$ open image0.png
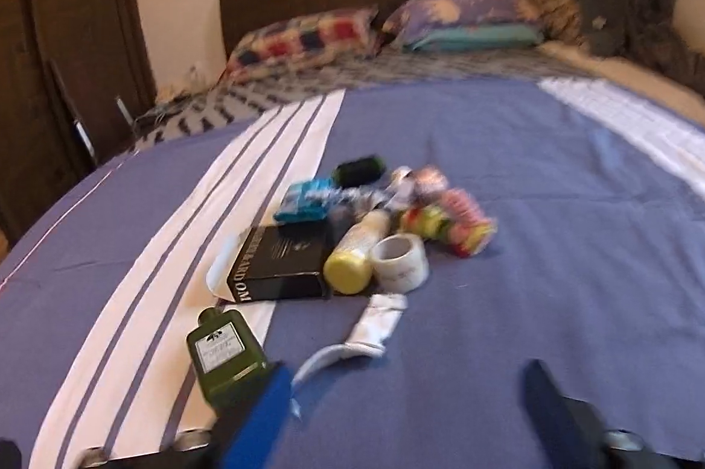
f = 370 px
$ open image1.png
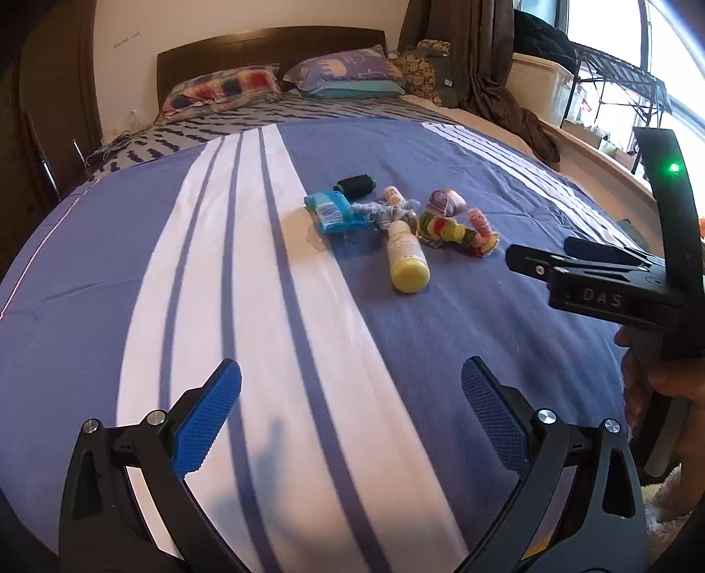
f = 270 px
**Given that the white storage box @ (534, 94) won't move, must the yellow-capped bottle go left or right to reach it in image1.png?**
right

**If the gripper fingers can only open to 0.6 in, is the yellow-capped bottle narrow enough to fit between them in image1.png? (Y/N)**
N.

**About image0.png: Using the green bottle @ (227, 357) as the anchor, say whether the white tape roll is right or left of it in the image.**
right

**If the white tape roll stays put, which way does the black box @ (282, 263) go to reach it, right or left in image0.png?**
right

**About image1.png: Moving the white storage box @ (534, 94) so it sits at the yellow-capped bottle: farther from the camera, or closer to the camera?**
closer

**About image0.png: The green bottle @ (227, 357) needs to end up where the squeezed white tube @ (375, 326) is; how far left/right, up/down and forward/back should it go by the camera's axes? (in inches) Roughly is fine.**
3 right, then 1 up, then 1 forward

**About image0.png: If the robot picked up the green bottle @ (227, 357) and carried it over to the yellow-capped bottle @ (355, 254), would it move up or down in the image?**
up

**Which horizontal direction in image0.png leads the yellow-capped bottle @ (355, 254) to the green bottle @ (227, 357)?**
left

